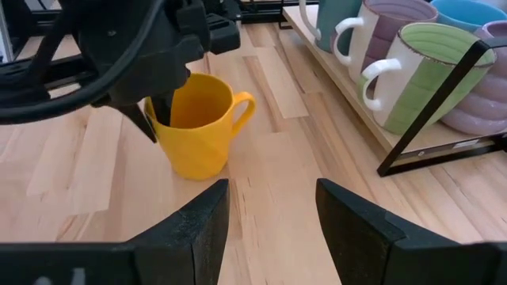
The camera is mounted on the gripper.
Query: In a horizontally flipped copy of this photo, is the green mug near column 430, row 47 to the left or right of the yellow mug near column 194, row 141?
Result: Left
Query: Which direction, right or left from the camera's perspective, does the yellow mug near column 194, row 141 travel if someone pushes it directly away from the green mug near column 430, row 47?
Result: Left
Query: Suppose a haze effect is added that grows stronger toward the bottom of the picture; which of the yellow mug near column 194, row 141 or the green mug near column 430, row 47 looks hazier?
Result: The yellow mug
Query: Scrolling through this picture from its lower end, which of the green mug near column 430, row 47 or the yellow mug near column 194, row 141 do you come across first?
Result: The yellow mug
